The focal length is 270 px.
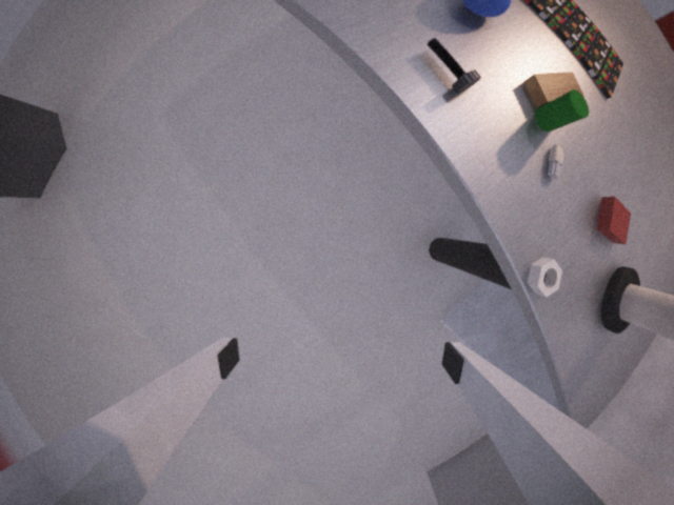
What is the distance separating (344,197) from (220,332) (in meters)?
0.720

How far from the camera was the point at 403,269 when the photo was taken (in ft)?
3.155

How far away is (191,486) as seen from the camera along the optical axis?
43.72 inches

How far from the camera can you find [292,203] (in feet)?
3.076

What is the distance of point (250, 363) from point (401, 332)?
620 millimetres

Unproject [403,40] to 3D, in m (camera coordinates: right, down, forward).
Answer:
(0.063, -0.200, 0.194)

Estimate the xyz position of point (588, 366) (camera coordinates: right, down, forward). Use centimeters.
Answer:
(34.2, 15.6, 23.0)

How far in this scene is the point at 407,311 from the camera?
0.978 meters

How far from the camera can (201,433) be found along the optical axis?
1050mm

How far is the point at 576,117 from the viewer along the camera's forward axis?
152 millimetres

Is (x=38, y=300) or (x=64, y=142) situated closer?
(x=64, y=142)

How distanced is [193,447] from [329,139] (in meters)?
1.672

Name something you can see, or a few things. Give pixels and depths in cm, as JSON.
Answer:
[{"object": "plug", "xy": [555, 161], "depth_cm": 19.6}, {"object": "nut", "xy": [550, 278], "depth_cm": 21.0}, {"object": "cylinder", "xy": [562, 110], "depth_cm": 16.0}, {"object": "block", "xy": [551, 86], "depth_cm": 17.7}, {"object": "bolt", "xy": [454, 67], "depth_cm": 18.0}]

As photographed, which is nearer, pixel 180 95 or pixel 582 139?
pixel 582 139

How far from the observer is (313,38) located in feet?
2.840

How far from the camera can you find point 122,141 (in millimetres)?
902

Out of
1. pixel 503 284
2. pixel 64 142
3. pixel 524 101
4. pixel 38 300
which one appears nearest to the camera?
pixel 524 101

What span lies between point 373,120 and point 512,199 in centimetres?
82.2
